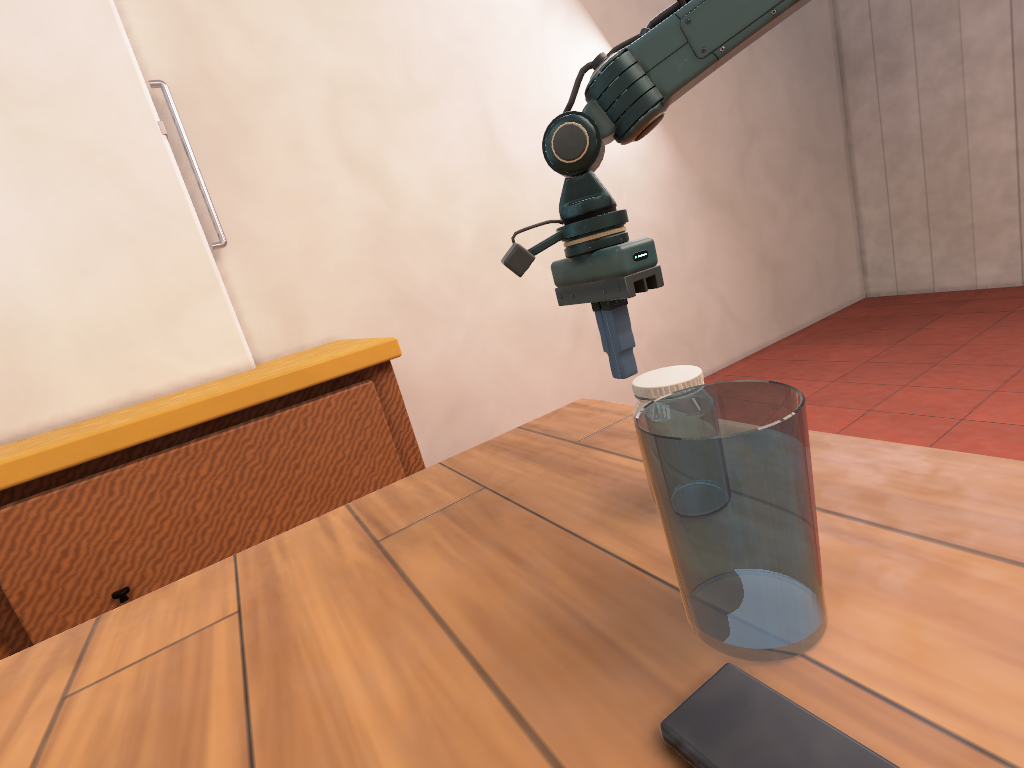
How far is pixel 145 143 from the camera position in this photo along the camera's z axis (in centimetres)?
160.2

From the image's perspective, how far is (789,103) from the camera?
139.76 inches

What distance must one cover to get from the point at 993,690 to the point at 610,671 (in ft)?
0.556

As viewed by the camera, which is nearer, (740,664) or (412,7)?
(740,664)

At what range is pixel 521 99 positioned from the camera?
2.521 meters

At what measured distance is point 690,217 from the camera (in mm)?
3148

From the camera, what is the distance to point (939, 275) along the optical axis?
3730 millimetres

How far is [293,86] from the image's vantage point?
6.629 ft

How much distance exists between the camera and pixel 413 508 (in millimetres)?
576

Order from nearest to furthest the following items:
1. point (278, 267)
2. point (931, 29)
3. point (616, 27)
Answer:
point (278, 267), point (616, 27), point (931, 29)

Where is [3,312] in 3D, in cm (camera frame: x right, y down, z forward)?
(-145.0, -20.4, 146.6)

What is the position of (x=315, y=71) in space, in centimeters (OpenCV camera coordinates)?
(-78.6, -124.9, 205.6)

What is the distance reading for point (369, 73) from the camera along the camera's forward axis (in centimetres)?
215.9

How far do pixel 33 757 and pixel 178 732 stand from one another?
11.1cm

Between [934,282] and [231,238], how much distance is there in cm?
454.4

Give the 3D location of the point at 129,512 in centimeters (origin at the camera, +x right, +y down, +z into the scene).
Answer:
(-90.1, 30.3, 121.2)

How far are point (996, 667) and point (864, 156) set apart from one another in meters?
4.746

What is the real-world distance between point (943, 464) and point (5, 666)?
2.717 feet

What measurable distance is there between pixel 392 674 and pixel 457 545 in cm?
14.6

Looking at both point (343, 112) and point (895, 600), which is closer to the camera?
point (895, 600)

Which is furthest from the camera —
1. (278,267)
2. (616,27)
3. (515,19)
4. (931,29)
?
(931,29)

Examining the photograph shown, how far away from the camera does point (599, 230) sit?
0.476m

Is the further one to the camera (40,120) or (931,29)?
(931,29)
